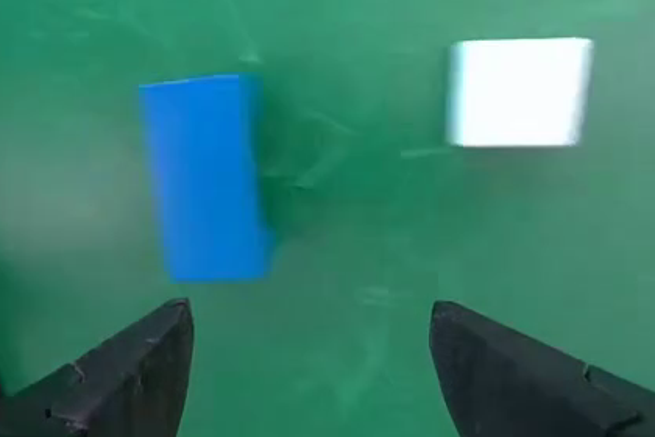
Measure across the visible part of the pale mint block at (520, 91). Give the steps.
Physical size ≈ 2.9 cm
Edge pixels: (520, 39), (520, 145)
Size in the image = 145 - 39 = 106 px
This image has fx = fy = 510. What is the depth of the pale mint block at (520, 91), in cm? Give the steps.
Depth = focal length × physical size / size in the image = 510 × 2.9 / 106 = 14.0 cm
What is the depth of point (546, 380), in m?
0.07
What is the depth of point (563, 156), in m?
0.15
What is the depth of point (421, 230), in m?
0.17
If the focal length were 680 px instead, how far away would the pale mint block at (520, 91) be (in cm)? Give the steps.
Depth = focal length × physical size / size in the image = 680 × 2.9 / 106 = 18.6 cm
